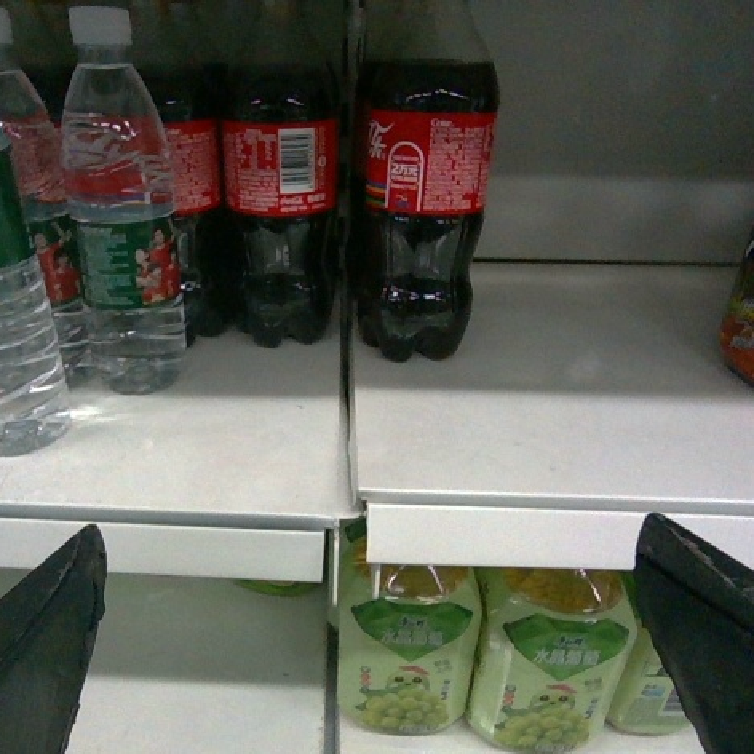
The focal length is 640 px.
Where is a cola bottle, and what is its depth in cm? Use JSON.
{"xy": [432, 96], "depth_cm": 36.9}
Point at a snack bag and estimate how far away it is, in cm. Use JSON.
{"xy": [559, 627], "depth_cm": 38.9}
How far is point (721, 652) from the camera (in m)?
0.078
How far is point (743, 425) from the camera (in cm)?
37.5
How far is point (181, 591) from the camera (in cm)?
60.4
